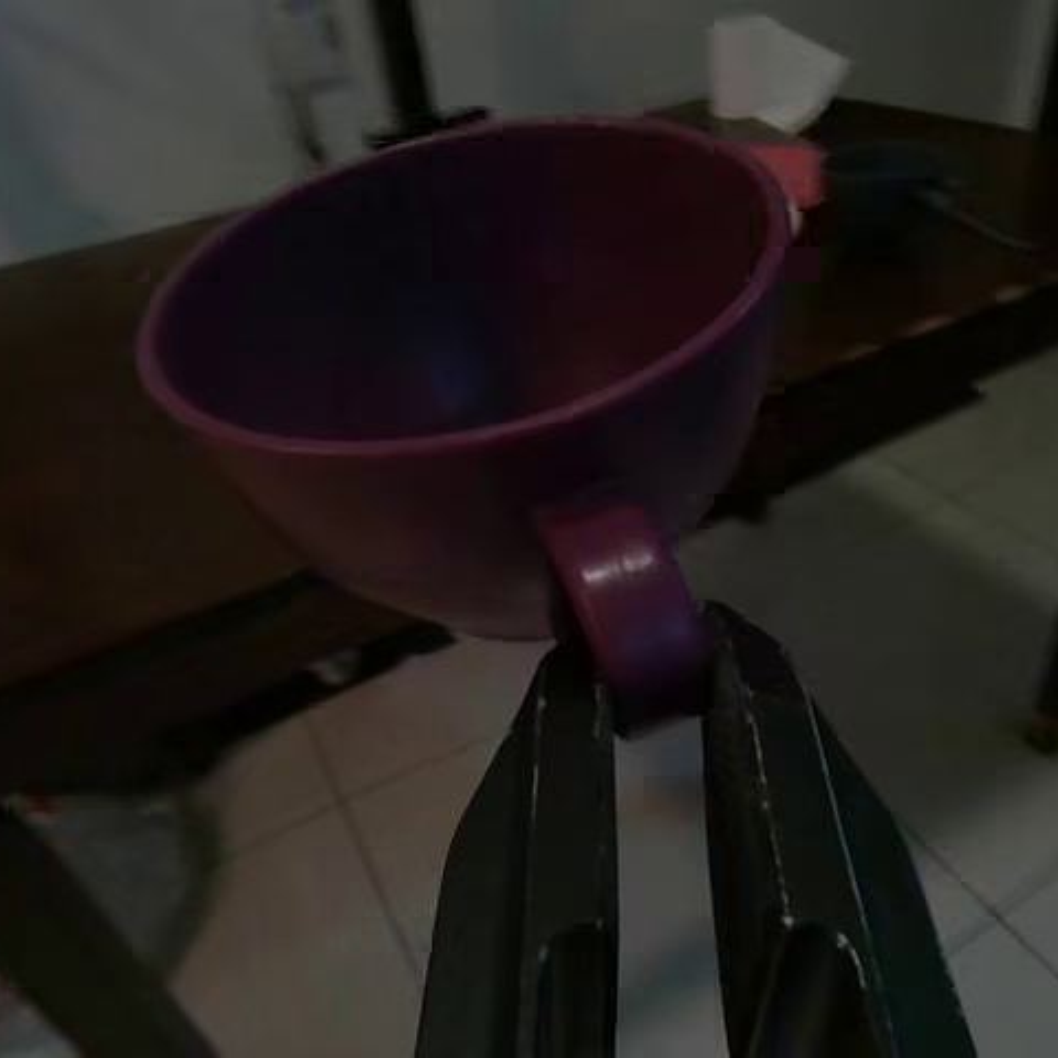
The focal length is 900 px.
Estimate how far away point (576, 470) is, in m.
0.099
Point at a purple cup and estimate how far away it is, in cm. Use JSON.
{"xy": [472, 362], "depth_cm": 17.8}
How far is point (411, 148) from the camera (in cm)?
15.8
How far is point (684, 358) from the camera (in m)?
0.098
